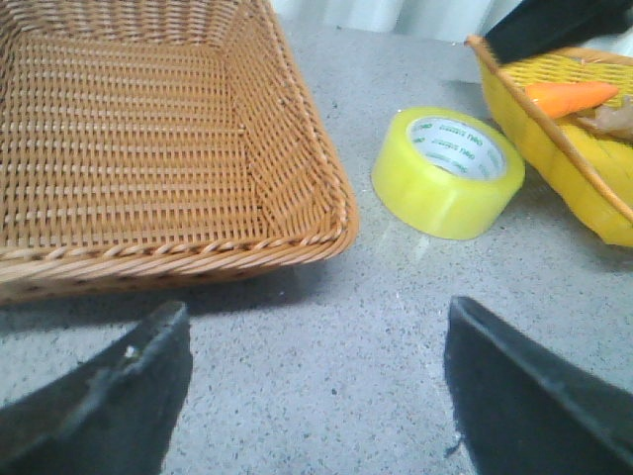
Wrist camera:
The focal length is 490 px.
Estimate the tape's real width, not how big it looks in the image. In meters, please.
0.103
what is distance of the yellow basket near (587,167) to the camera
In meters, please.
0.373
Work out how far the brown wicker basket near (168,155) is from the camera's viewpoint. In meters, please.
0.348
